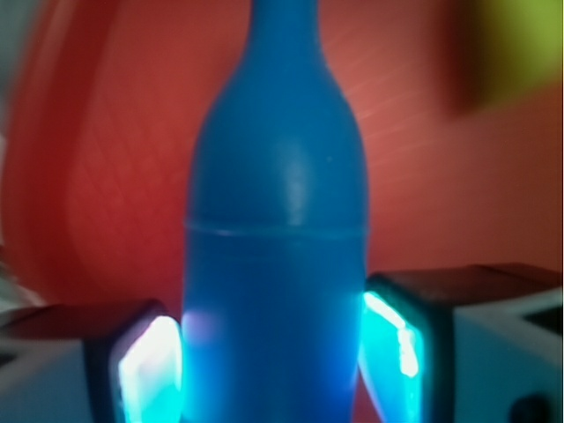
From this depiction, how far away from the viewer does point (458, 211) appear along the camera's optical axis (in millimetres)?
115

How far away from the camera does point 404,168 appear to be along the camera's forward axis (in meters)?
0.113

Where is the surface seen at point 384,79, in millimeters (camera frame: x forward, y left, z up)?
(108, -44, 52)

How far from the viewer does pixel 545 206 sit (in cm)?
11.4

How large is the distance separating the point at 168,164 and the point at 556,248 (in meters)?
0.171

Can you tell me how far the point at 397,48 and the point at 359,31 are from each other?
0.016 m

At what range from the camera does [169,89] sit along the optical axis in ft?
0.357

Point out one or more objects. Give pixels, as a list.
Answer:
- blue bottle (274,255)

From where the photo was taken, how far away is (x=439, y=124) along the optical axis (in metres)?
0.110

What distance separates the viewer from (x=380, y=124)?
0.111 m

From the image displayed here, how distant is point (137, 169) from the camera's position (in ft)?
0.368

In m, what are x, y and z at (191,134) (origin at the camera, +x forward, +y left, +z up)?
(0.111, 0.029, 0.031)

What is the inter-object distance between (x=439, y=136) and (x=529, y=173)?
0.044 m

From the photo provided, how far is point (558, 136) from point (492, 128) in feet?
0.111

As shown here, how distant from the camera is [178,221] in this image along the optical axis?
0.375ft
